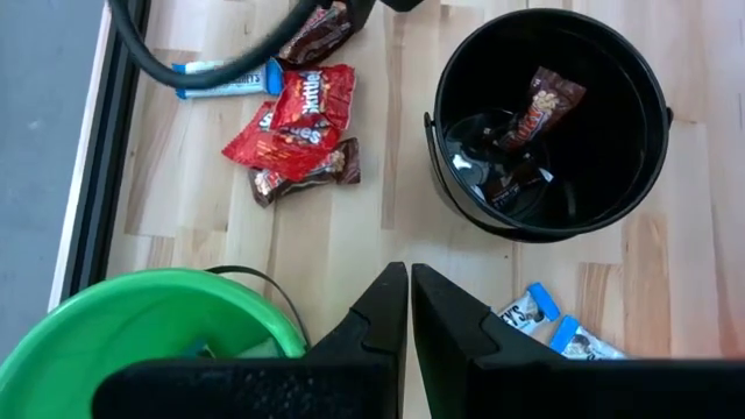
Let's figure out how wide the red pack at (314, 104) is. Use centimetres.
6.3
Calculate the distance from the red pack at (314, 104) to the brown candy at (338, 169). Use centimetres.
5.8
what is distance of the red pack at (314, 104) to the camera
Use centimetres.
31.6
